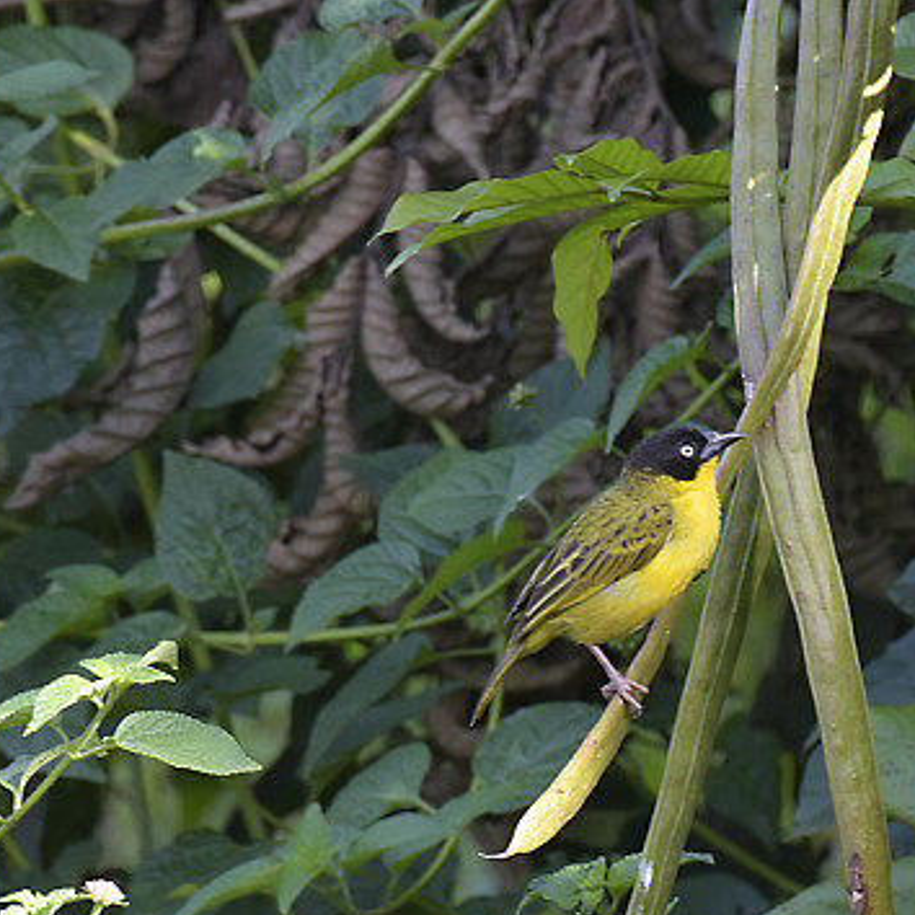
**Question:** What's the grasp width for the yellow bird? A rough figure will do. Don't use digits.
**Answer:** Five centimetres

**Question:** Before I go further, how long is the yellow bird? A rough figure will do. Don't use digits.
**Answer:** Fourteen centimetres

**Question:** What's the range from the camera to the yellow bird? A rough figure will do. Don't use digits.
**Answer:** One hundred nine centimetres

